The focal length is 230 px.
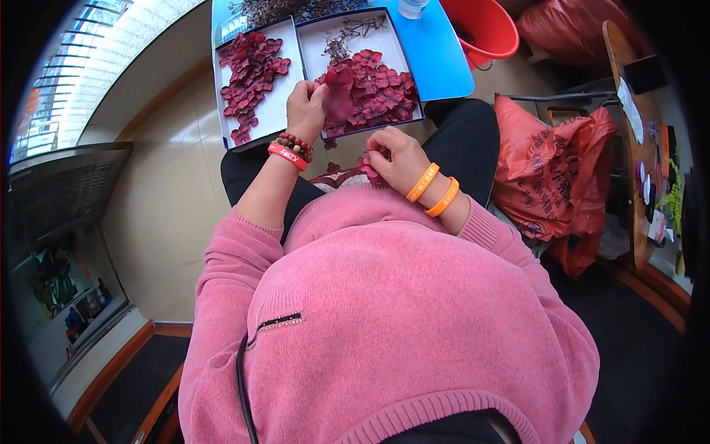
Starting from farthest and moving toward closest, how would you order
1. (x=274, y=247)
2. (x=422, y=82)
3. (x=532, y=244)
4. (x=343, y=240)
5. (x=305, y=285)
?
(x=532, y=244)
(x=422, y=82)
(x=274, y=247)
(x=343, y=240)
(x=305, y=285)

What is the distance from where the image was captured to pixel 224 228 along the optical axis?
0.869 feet

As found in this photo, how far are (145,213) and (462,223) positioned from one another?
2033 millimetres

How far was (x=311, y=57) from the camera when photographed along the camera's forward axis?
1.295ft

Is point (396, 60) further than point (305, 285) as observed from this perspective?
Yes

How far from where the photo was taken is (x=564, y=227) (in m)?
0.52

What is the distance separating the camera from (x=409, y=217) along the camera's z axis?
30.0cm

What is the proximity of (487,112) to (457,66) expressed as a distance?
128 millimetres

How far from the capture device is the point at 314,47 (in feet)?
1.27

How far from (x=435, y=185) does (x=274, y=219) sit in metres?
0.23

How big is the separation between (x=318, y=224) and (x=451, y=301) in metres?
0.21

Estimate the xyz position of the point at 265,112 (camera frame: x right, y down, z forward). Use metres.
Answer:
(-0.194, -0.249, 0.429)

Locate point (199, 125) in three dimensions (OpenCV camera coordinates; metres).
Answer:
(-0.764, -0.498, 0.854)

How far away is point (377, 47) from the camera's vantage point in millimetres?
382

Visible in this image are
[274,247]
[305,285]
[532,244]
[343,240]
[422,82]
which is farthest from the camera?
[532,244]

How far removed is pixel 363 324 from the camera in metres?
0.15

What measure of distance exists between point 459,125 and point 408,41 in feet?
0.70

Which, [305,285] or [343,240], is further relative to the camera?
[343,240]

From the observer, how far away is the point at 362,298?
0.527 feet

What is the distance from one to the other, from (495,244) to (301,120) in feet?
1.06

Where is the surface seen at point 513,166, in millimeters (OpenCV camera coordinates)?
(458, -168, 514)

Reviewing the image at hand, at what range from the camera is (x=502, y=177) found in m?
0.54
